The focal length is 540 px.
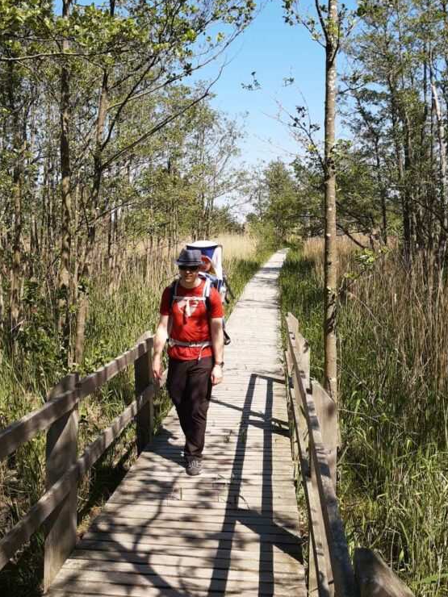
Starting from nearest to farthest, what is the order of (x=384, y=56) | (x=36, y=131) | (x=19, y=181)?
(x=19, y=181)
(x=36, y=131)
(x=384, y=56)

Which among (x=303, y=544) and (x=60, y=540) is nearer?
(x=60, y=540)

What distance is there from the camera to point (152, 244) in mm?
12292

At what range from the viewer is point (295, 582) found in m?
3.06

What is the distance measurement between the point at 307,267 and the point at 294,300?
667 cm

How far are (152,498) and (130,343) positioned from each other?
10.7 ft

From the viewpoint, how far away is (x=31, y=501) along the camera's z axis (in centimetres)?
414

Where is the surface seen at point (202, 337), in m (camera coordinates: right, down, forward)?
(-0.17, 0.30, 4.23)

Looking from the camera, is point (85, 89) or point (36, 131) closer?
point (85, 89)

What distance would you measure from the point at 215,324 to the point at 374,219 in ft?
33.3

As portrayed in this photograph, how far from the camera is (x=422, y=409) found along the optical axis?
448cm

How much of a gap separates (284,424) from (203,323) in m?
2.14

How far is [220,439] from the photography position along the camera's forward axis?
5252mm

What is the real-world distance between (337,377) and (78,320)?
9.46 feet

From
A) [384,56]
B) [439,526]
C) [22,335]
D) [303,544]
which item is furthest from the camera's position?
[384,56]

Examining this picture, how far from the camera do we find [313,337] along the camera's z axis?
25.4 feet

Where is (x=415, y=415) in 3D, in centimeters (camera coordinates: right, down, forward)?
(155, 94, 442)

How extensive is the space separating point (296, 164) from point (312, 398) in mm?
2513

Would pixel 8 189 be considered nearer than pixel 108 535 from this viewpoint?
No

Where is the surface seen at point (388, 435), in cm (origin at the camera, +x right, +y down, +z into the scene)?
(129, 106, 429)

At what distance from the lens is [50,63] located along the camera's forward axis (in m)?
6.27

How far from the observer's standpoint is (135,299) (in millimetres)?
8827

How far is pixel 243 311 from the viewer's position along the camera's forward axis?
40.4ft
